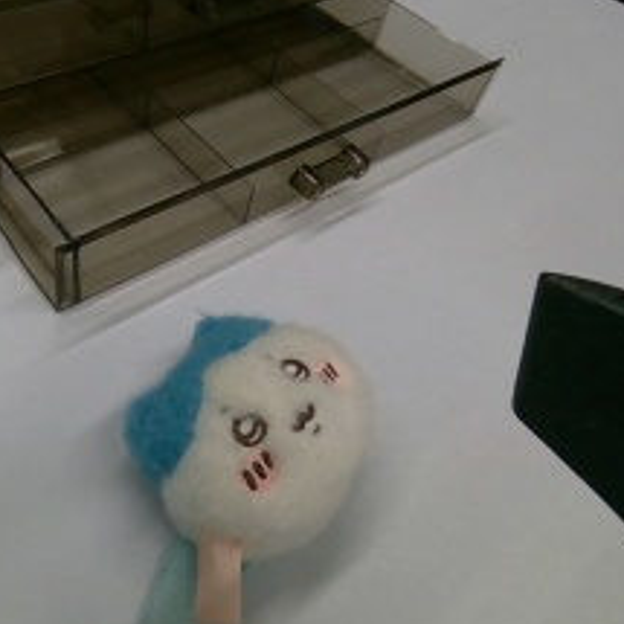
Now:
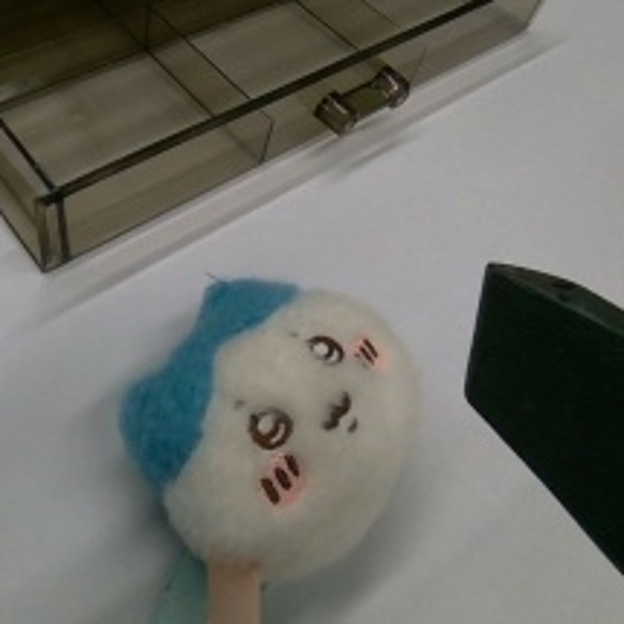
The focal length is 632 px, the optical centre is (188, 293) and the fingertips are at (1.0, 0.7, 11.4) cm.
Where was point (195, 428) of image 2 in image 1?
[188, 429]
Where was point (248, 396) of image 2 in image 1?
[231, 404]
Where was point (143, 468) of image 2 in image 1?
[145, 466]
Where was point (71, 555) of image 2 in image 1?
[81, 545]
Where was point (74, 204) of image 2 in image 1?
[86, 253]
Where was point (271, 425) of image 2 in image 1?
[250, 428]
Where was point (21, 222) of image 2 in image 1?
[39, 268]
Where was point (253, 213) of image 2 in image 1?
[237, 264]
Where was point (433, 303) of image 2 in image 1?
[391, 340]
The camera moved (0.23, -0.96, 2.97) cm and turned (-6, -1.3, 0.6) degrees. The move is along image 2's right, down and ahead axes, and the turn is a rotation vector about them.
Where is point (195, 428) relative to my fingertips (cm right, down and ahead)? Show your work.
In image 1: (188, 429)
Lens distortion: small
Corrected for the turn = (188, 429) rotated by (6, 1.3, -0.6) degrees = (203, 361)
Parallax in y = 361 - 428 = -67 px
Pixels from centre = 361 - 293 = 68 px
Depth = (focal length * move down - pixels from centre * move ahead) / parallax = (632 * (-0.96) - 68 * 2.97) / (-67) = (-606.72 - 201.96) / (-67) = -808.68 / (-67) = 12.1 cm
Right of the camera = (x - centre x) * depth / focal length = (195 - 188) * 12.1 / 632 = 0.1 cm
Down from the camera = (y - centre y) * depth / focal length = (428 - 293) * 12.1 / 632 = 2.6 cm
From the fingertips = (right, down, depth) - fingertips = (0.1, 2.6, 12.1) - (1.0, 0.7, 11.4) = (-0.9, 1.9, 0.7) cm
Between the fingers? no
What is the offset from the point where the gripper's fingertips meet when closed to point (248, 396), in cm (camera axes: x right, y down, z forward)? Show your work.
In image 1: (231, 404)
Lens distortion: small
Corrected for the turn = (231, 404) rotated by (6, 1.3, -0.6) degrees = (246, 336)
Parallax in y = 336 - 396 = -60 px
Pixels from centre = 336 - 293 = 43 px
Depth = (focal length * move down - pixels from centre * move ahead) / parallax = (632 * (-0.96) - 43 * 2.97) / (-60) = (-606.72 - 127.71) / (-60) = -734.43 / (-60) = 12.2 cm
Right of the camera = (x - centre x) * depth / focal length = (248 - 188) * 12.2 / 632 = 1.2 cm
Down from the camera = (y - centre y) * depth / focal length = (396 - 293) * 12.2 / 632 = 2.0 cm
From the fingertips = (right, down, depth) - fingertips = (1.2, 2.0, 12.2) - (1.0, 0.7, 11.4) = (0.2, 1.3, 0.8) cm
Between the fingers? maybe
